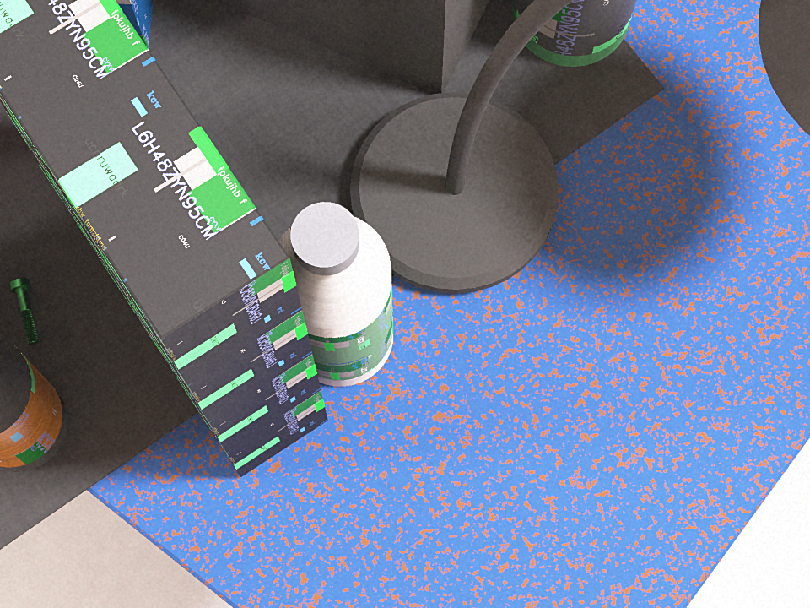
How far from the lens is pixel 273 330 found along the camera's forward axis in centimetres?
68.9

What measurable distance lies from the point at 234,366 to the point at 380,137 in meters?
0.26

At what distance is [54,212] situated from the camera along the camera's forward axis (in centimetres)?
93.7

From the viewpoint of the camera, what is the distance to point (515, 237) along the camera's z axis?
2.997 ft

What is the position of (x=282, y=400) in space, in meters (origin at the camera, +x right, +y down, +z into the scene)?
(-0.058, 0.045, 0.803)

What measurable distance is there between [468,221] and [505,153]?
0.145 feet

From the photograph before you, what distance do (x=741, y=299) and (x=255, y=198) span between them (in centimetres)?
27.1

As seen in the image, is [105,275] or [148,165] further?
[105,275]

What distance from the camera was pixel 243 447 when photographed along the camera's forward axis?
83.9 centimetres

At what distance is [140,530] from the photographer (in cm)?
89.4

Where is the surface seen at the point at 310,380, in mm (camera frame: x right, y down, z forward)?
(-45, 36, 802)

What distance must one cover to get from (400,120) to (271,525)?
0.23 m

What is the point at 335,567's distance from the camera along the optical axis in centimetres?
88.8

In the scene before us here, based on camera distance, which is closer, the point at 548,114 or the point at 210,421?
the point at 210,421

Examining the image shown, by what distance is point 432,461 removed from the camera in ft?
2.96

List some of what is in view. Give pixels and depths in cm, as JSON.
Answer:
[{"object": "bottle", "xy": [342, 292], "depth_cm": 77.2}, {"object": "box", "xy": [164, 219], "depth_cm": 62.1}]

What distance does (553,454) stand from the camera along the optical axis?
0.90m

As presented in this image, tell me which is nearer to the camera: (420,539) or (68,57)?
(68,57)
